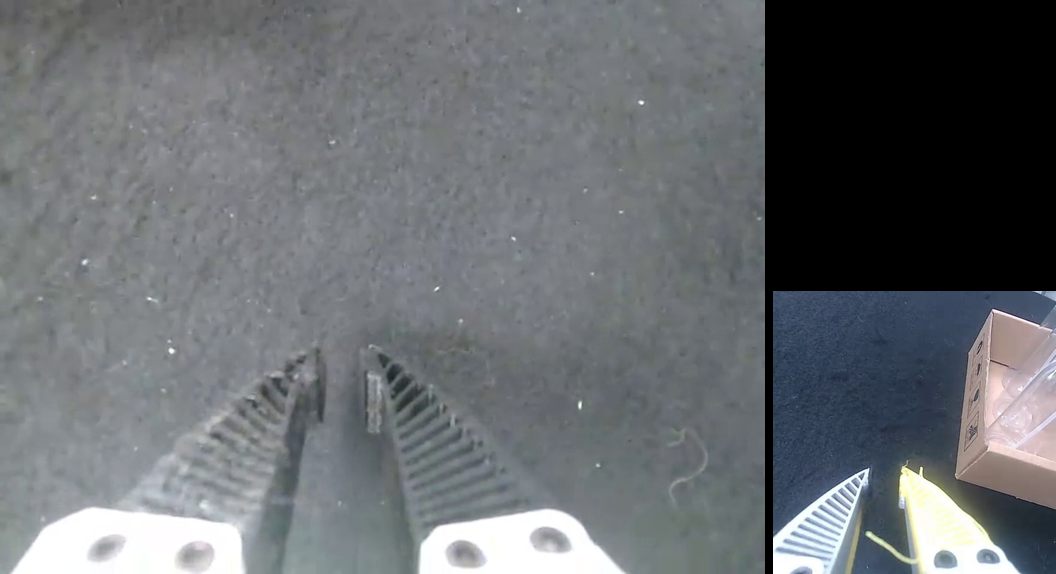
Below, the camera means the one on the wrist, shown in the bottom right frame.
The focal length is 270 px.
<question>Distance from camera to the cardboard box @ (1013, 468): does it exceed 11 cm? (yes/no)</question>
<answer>yes</answer>
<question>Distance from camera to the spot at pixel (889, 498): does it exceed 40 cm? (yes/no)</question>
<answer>no</answer>
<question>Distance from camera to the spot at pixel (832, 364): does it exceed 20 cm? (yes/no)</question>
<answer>yes</answer>
